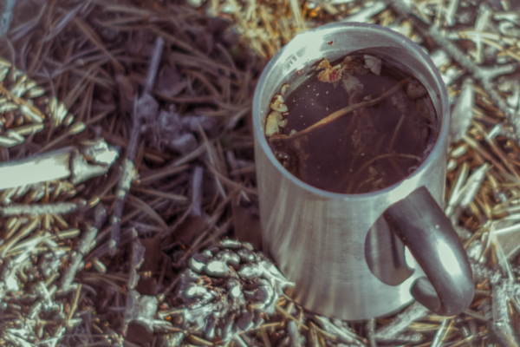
Camera-to-tea in mug at (353, 125) range?
Answer:
30.9 cm.
What's the range from the camera to the curved handle of mug at (433, 253)?
Answer:
26.4 cm.
Quick one: depth of the dry stick at (133, 150)?
Answer:
39.4 cm.
From where this photo was taken, how far away is the metal mug at (360, 225)?
Answer:
27.1 cm.
Find the depth of the mug rim at (346, 195).
Answer:
26.1 cm.
depth from camera for point (291, 24)
Answer:
41.9 cm.
